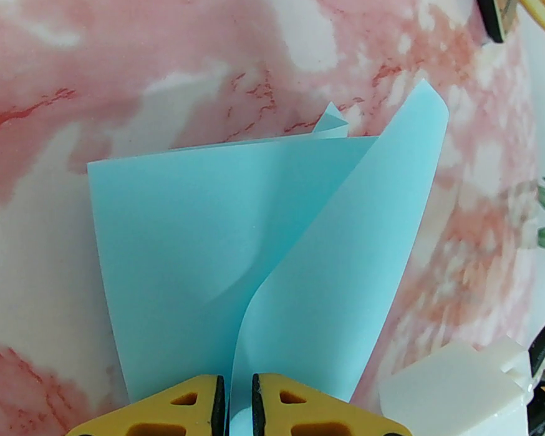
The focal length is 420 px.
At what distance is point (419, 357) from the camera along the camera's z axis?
203 millimetres

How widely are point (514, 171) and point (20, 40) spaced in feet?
1.27

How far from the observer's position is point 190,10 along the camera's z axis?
0.09 metres

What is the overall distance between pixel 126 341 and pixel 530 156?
0.48 meters

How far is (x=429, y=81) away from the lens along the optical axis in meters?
0.19

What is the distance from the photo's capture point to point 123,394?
0.09 m

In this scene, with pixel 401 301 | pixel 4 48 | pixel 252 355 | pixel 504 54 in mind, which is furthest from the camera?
pixel 504 54

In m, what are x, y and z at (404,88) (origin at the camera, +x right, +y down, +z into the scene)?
(0.058, -0.055, 0.171)

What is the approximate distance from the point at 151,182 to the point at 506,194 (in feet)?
1.07

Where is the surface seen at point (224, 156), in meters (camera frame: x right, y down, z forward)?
(-0.010, -0.012, 0.085)

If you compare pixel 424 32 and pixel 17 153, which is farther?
pixel 424 32

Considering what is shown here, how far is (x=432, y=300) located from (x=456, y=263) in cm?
3.6

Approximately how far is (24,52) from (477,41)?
0.29m

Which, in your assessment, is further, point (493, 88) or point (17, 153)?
point (493, 88)

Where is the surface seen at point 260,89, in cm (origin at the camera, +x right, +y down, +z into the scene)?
(-0.3, -3.5, 11.3)

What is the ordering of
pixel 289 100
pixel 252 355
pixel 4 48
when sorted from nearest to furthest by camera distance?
pixel 4 48 → pixel 252 355 → pixel 289 100

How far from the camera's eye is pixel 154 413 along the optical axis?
0.07m

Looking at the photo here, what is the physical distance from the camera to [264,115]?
114 mm

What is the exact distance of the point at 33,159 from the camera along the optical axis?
0.07m

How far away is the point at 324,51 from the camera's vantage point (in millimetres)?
132

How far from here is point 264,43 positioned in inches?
4.42

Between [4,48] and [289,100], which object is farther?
[289,100]

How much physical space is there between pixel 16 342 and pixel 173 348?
0.110 ft
